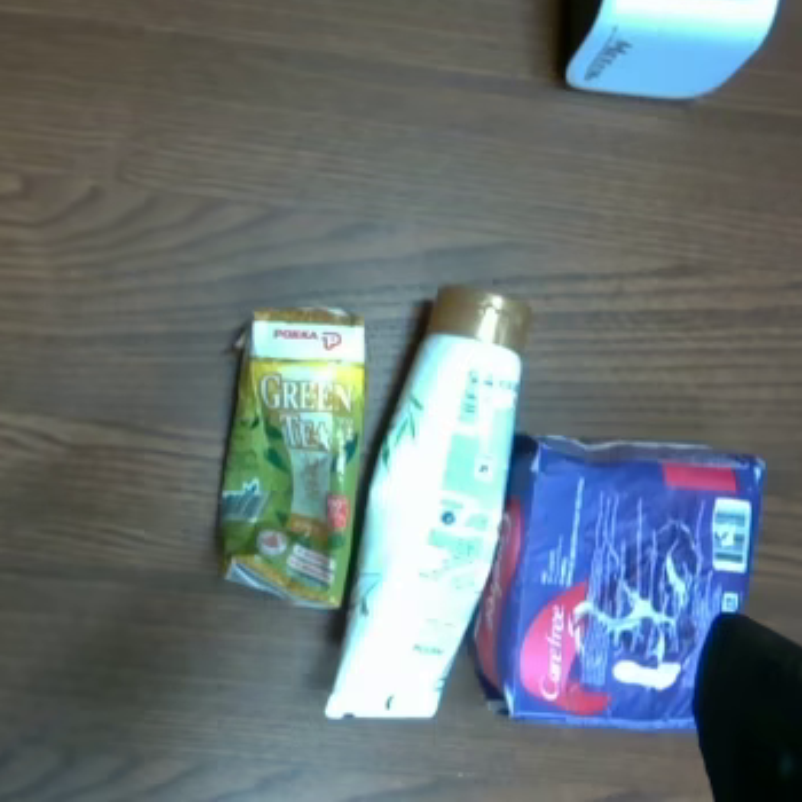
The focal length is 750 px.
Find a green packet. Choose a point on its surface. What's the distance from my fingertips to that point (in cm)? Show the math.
Where the fingertips would meet: pixel (285, 655), depth ≈ 9.5 cm
Green packet: pixel (287, 491), depth ≈ 34.2 cm
Forward = object depth − fingertip depth = 34.2 − 9.5 = 24.7 cm
Right of the fingertips ≈ -0.2 cm
Down from the fingertips ≈ 1.2 cm
Straight-line distance = √(forward² + right² + down²) = √(24.7² + (-0.2)² + 1.2²) = 24.7 cm
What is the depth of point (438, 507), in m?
0.35
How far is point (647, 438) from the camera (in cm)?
40.2
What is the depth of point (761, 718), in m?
0.08
